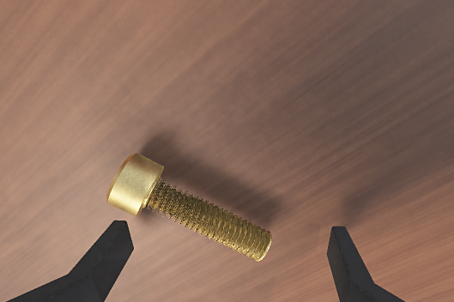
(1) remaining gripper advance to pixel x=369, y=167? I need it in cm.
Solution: 0.8 centimetres
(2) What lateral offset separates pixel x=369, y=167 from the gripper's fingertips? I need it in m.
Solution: 0.048 metres right
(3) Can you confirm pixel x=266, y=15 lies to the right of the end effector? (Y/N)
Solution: Y
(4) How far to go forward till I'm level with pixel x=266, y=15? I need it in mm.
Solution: 9 millimetres
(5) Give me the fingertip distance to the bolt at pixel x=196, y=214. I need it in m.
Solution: 0.018 metres
